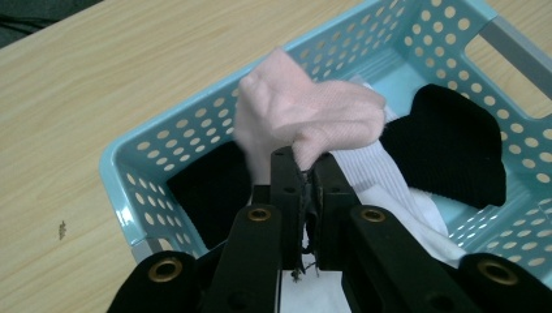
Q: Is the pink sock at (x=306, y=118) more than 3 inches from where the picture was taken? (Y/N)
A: Y
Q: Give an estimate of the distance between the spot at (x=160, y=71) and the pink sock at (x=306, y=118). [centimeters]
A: Straight line: 22.3 centimeters.
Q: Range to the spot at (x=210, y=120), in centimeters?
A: Its depth is about 21.5 centimeters.
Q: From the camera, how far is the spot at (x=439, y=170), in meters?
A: Its depth is about 0.230 meters.
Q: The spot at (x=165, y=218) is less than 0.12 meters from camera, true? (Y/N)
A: N
